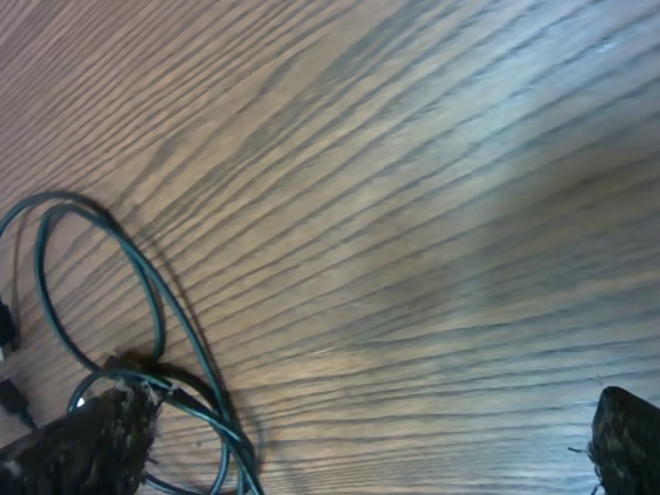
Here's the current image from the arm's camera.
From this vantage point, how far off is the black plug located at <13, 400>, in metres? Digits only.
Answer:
0.307
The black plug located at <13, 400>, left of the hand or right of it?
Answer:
left
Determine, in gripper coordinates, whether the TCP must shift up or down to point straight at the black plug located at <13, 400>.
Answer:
down
